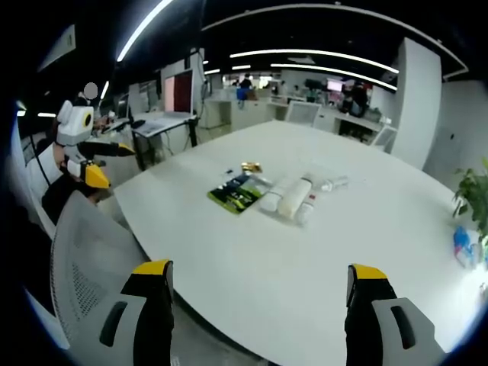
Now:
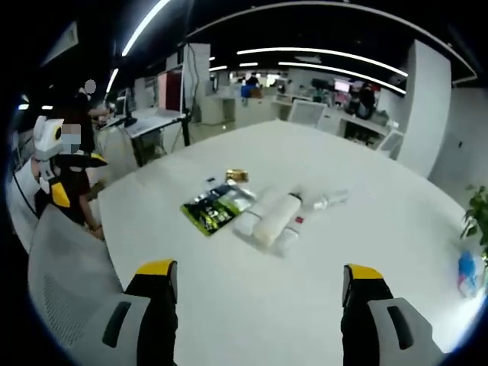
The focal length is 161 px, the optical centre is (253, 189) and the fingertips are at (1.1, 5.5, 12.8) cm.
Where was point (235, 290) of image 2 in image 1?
[269, 253]
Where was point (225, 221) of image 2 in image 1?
[250, 202]
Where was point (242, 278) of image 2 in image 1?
[273, 244]
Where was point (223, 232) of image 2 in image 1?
[250, 210]
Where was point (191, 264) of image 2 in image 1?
[225, 237]
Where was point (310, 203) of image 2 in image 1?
[318, 185]
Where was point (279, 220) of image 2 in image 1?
[297, 197]
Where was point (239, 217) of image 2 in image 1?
[262, 198]
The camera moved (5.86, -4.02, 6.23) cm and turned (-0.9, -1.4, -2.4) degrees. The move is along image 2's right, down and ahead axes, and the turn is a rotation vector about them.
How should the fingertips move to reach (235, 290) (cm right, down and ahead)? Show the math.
Same point in image 1: (269, 253)
Lens distortion: too large to triangulate
Estimated depth ≈ 21.2 cm
Right of the camera ≈ -2.7 cm
Down from the camera ≈ 15.4 cm
From the fingertips = (right, down, depth) − fingertips = (-2.7, 15.4, 21.2) − (1.1, 5.5, 12.8) = (-3.8, 9.9, 8.4) cm
Is that point where the fingertips would close? no
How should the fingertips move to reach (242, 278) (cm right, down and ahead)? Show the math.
Same point in image 1: (273, 244)
Lens distortion: too large to triangulate
Estimated depth ≈ 22.9 cm
Right of the camera ≈ -1.7 cm
Down from the camera ≈ 14.1 cm
From the fingertips = (right, down, depth) − fingertips = (-1.7, 14.1, 22.9) − (1.1, 5.5, 12.8) = (-2.8, 8.6, 10.1) cm
Is that point where the fingertips would close? no
